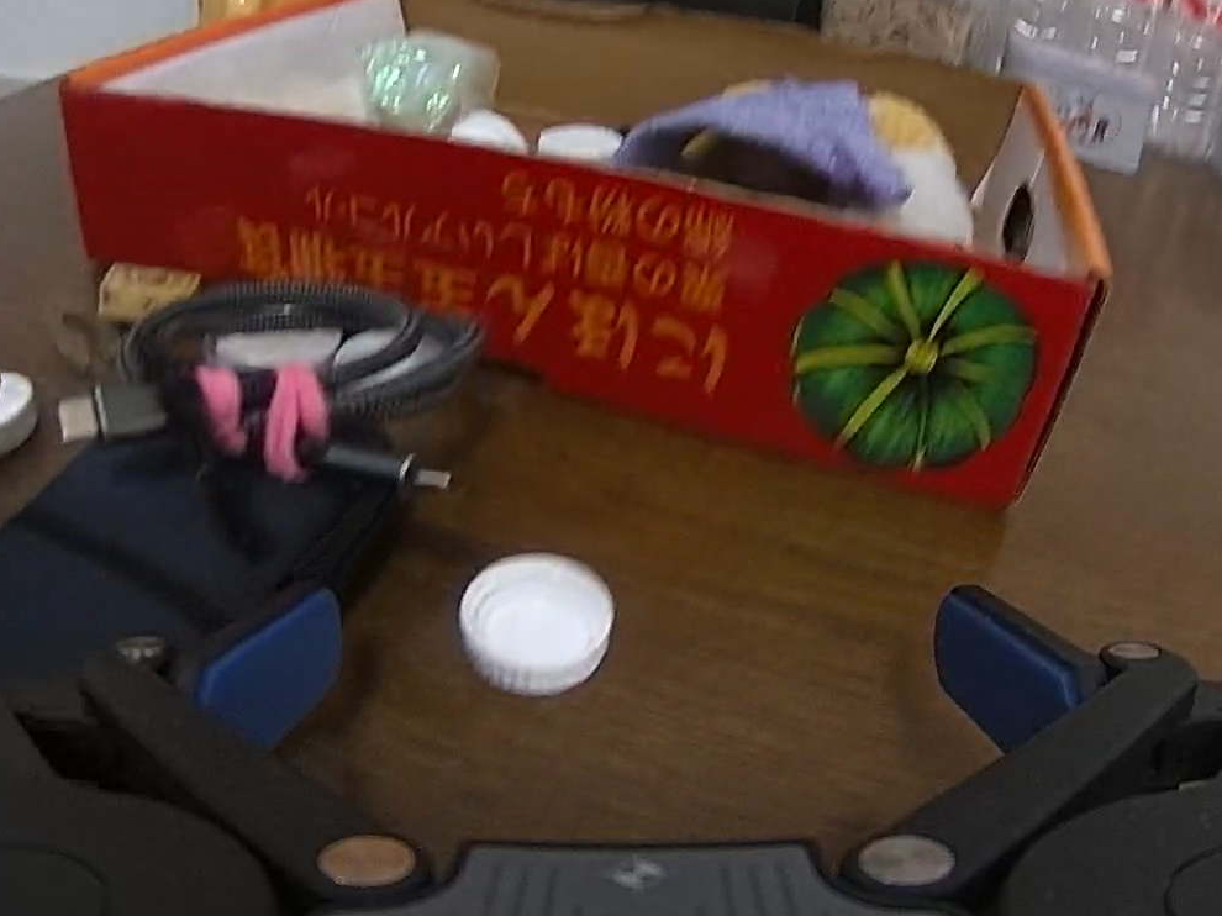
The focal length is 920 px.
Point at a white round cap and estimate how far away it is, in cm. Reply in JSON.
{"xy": [532, 612], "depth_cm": 17.9}
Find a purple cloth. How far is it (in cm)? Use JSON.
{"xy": [821, 127], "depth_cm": 27.3}
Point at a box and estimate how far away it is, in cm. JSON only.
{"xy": [717, 311], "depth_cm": 22.4}
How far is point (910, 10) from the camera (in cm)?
54.0
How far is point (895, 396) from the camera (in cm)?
22.0
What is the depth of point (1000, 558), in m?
0.217
